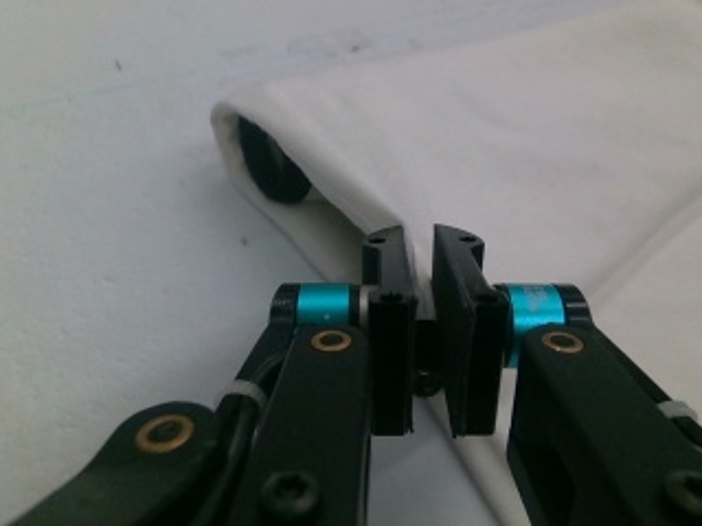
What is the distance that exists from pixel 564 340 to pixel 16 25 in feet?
0.72

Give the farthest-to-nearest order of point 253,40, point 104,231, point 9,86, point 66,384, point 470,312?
point 253,40
point 9,86
point 104,231
point 66,384
point 470,312

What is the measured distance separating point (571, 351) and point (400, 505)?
0.210 ft

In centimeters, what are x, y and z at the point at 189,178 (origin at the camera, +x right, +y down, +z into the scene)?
(-5.2, -2.7, 15.6)

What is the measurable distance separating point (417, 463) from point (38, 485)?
0.08m

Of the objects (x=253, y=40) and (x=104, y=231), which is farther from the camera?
(x=253, y=40)

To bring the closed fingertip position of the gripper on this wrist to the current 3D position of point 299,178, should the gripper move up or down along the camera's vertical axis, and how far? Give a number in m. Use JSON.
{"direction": "up", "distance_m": 0.035}

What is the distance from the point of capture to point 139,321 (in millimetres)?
125

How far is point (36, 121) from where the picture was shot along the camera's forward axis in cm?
15.7

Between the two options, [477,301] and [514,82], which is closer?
[477,301]

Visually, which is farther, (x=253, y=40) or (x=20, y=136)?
(x=253, y=40)

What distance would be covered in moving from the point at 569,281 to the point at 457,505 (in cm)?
8.7

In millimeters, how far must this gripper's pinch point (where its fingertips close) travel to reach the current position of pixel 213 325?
55

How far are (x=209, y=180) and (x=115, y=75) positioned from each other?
62 millimetres

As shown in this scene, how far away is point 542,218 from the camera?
18.0 centimetres

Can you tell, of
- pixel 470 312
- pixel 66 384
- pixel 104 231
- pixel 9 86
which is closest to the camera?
pixel 470 312

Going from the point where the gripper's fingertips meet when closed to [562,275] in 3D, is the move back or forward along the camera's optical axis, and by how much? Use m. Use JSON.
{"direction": "forward", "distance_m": 0.051}

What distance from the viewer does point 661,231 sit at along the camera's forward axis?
0.623ft

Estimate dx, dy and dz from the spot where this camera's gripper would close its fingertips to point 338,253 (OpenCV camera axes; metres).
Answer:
(-0.019, -0.010, 0.031)

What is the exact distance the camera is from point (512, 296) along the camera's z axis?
8.6 cm

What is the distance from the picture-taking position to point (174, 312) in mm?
128

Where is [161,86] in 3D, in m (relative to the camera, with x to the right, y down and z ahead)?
(-0.070, -0.065, 0.180)

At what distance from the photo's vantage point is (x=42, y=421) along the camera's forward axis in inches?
4.21

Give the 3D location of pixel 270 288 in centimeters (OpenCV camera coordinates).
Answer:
(-2.3, 0.7, 13.8)

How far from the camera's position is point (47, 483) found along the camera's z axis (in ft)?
0.33

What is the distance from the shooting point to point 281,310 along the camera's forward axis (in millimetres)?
88
